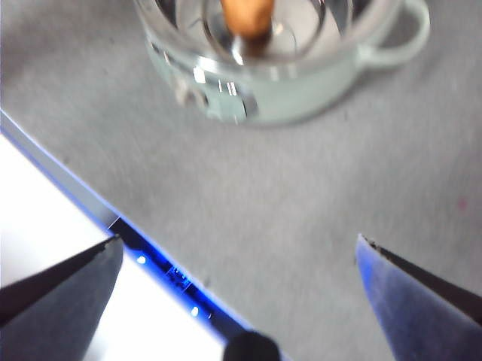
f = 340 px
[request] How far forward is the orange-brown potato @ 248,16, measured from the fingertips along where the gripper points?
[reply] 24.7 centimeters.
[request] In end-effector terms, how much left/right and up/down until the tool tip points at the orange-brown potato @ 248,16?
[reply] Right 0.3 centimeters, up 10.0 centimeters.
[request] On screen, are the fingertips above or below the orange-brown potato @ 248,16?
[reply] Below.
